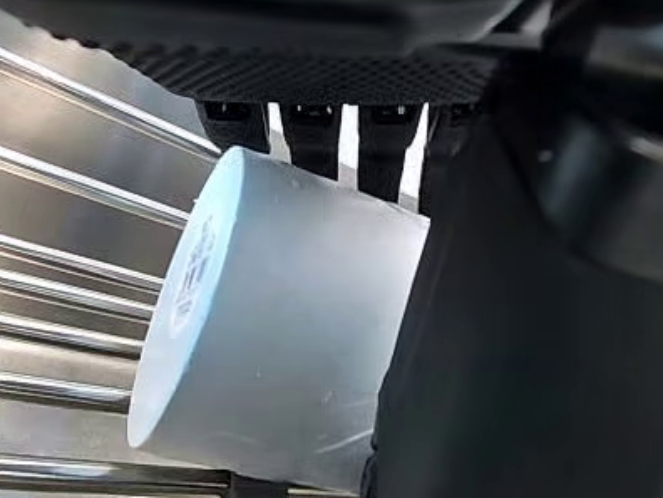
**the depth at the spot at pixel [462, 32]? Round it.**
5 centimeters

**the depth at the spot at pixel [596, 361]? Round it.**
5 centimeters

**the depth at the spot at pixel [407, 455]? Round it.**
6 centimeters

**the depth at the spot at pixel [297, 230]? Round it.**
9 centimeters

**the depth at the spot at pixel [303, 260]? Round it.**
9 centimeters

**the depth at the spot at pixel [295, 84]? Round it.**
8 centimeters

